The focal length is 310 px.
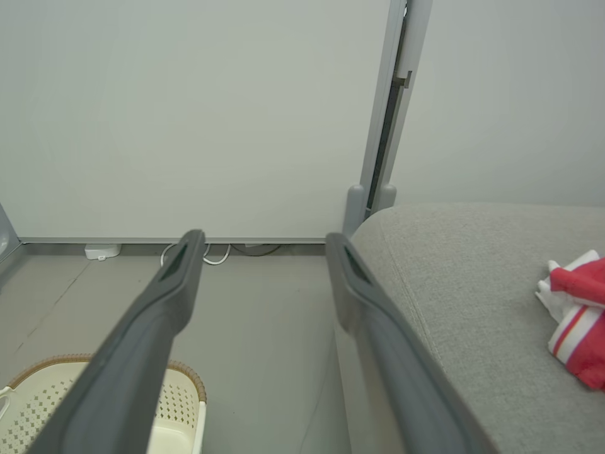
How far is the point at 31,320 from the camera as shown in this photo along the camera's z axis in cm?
65.0

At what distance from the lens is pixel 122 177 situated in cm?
71.4

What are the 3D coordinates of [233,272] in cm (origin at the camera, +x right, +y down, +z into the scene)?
(-19.4, 12.5, 84.3)

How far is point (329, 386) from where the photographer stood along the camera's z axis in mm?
603

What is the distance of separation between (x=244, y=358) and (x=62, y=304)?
48.5 cm

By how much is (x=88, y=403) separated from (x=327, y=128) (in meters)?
0.703

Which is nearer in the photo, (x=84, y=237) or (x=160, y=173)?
(x=160, y=173)

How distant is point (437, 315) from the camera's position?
1.032 feet

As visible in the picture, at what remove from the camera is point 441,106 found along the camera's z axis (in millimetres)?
695

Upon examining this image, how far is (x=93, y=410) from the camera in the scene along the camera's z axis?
0.052 meters

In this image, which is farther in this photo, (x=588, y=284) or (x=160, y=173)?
(x=160, y=173)

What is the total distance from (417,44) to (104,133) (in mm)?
691

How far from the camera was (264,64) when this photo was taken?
613 millimetres

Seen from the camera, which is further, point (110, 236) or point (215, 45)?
point (110, 236)

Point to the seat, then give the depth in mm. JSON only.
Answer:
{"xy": [466, 284], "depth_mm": 337}

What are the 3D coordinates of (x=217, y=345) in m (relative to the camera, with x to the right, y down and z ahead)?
(-0.184, 0.256, 0.651)

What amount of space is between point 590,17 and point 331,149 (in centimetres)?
55.4

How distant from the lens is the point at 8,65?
55.1 cm
